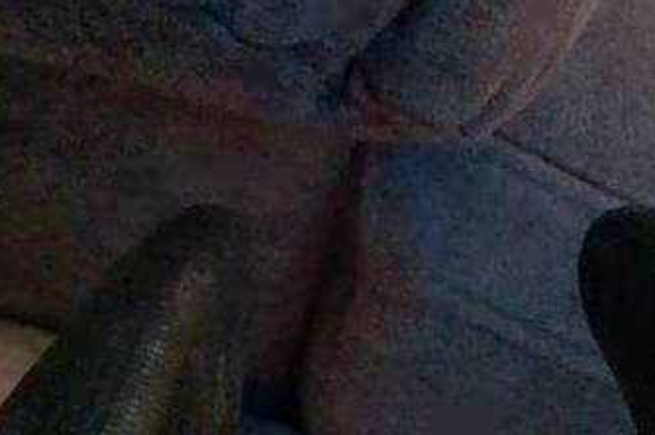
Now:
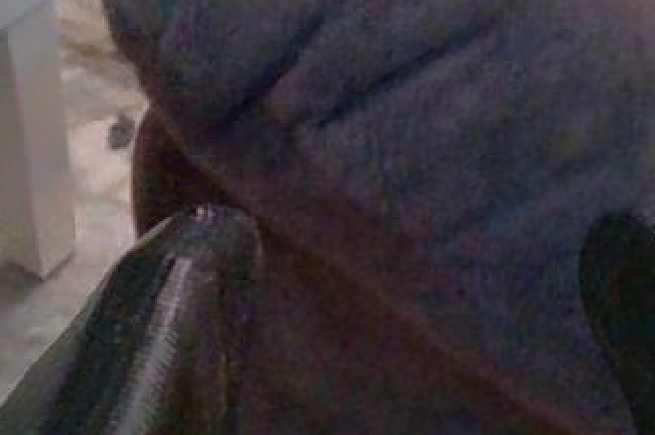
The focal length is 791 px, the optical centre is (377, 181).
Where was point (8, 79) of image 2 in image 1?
out of view
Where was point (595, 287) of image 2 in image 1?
on the gripper
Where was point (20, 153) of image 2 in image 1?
out of view
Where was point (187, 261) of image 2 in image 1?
on the gripper
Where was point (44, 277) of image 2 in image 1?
out of view
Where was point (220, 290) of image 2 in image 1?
on the gripper
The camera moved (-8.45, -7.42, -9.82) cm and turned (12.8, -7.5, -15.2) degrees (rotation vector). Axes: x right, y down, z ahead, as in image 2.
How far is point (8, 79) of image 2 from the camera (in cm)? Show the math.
Match in image 1: out of view, so can't triangulate
Depth ≈ 54.9 cm
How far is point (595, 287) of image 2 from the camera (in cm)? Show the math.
Match in image 1: it moves with the camera, so can't triangulate
Depth ≈ 10.9 cm
